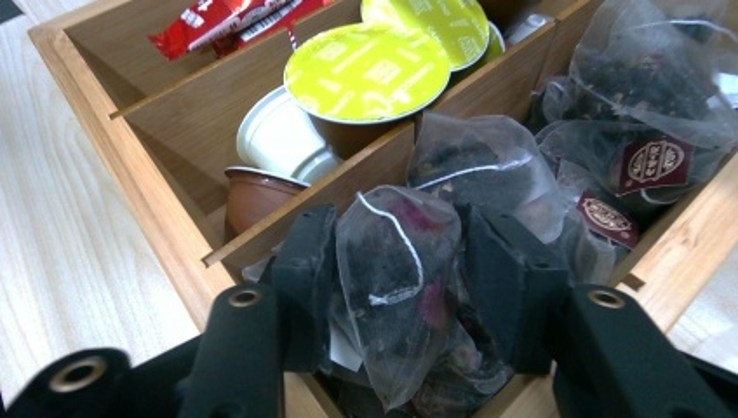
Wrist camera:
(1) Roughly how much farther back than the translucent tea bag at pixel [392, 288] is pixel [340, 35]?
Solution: ~4.9 centimetres
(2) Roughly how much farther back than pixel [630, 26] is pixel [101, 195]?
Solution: ~7.9 centimetres
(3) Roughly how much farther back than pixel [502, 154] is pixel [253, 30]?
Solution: ~4.1 centimetres
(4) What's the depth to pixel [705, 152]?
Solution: ~11.0 centimetres
